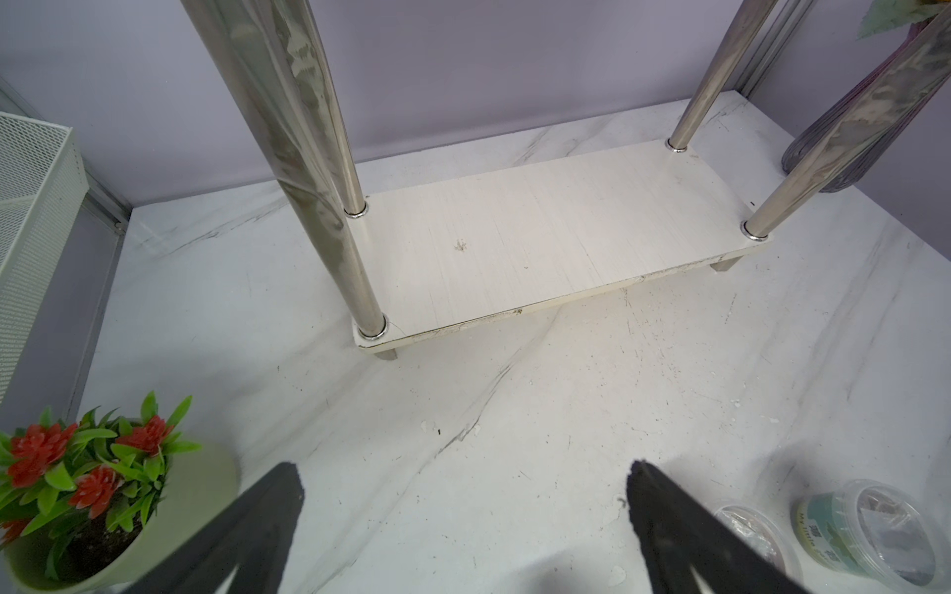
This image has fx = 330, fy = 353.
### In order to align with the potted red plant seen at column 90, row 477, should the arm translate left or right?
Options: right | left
left

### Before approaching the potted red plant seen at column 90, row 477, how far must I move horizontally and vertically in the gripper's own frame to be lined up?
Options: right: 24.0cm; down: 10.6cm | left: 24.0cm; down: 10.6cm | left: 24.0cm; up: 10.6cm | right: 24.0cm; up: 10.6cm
left: 24.0cm; down: 10.6cm

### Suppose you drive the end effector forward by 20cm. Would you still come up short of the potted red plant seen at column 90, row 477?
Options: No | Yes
No

